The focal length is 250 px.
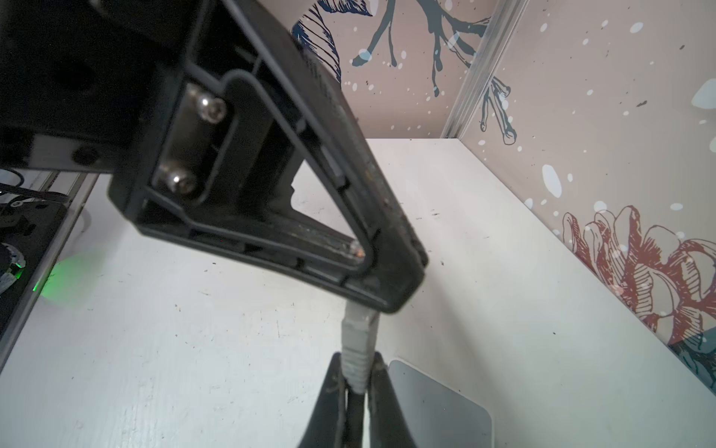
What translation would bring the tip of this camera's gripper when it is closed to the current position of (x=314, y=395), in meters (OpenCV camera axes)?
(-0.037, 0.101, 0.136)

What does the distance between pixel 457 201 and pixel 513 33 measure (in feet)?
1.242

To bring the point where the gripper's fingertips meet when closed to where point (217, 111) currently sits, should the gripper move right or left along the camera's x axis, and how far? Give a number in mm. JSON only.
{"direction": "left", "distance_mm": 34}

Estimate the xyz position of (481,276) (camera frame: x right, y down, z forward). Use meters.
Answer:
(0.179, 0.076, 0.363)

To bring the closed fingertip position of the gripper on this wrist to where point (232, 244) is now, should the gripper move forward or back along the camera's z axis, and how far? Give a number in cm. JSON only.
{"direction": "back", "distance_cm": 2.2}

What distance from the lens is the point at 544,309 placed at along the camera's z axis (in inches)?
13.56

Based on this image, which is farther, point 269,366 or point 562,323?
point 562,323

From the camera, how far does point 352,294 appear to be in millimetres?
67

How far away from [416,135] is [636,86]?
0.406 meters

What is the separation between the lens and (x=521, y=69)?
0.533 metres

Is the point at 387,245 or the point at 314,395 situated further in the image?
the point at 314,395

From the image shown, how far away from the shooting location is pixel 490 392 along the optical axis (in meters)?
0.261

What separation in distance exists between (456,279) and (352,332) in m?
0.312

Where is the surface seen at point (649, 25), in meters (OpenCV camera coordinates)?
(0.425, -0.263, 0.364)

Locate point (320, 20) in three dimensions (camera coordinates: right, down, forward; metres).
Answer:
(-0.066, -0.336, 0.452)

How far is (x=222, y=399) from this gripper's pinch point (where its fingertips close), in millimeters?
192

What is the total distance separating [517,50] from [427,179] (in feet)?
1.095

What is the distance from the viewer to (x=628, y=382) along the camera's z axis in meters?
0.297

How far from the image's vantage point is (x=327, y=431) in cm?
6.0

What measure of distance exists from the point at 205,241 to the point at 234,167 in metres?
0.021

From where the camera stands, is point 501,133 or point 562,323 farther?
point 501,133

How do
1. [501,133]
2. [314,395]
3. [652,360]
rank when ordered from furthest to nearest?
[501,133] > [652,360] > [314,395]

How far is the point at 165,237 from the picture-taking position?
71 mm

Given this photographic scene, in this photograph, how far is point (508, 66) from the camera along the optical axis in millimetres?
559

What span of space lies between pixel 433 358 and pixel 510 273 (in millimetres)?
193

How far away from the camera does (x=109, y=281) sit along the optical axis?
0.263 m

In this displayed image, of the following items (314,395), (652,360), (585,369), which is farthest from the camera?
(652,360)
